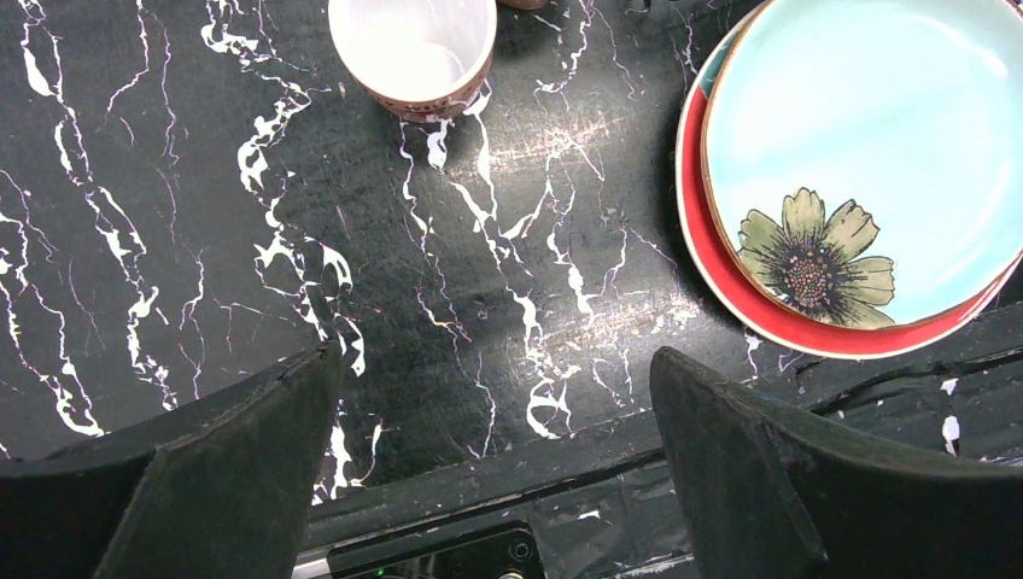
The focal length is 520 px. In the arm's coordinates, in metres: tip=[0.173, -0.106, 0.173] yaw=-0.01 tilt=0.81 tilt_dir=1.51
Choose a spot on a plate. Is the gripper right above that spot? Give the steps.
Plate: pixel (864, 120)
Going straight down, the gripper lands at: (483, 305)
Error right in the picture ≈ 0.215 m
Error up in the picture ≈ 0.107 m
Picture right, in the arm's axes = (cos(yaw), sin(yaw)) = (cos(-0.01), sin(-0.01)) = (1.000, -0.010)
Picture up, in the arm's axes = (-sin(yaw), cos(yaw)) = (0.010, 1.000)
Move = error right × picture right + error up × picture up = 0.215 × (1.000, -0.010) + 0.107 × (0.010, 1.000) = (0.216, 0.105) m
New position = tip + move = (0.173, -0.106) + (0.216, 0.105) = (0.389, -0.001) m
Distance to move = √(0.216² + 0.105²) = 0.240 m
Lined up (within 0.02 m)? 0.240 ≥ 0.02, so no
